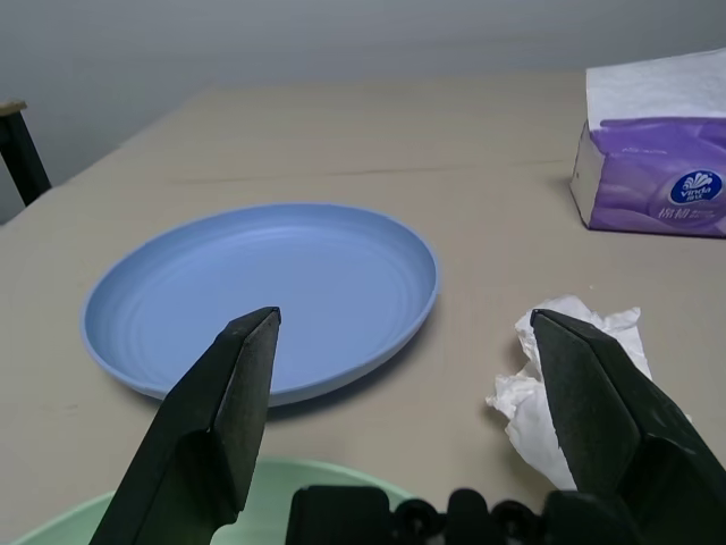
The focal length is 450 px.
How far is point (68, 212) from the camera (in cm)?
40.3
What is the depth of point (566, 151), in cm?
48.5
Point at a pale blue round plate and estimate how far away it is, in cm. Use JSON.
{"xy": [268, 295], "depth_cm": 26.2}
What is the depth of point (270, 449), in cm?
17.6
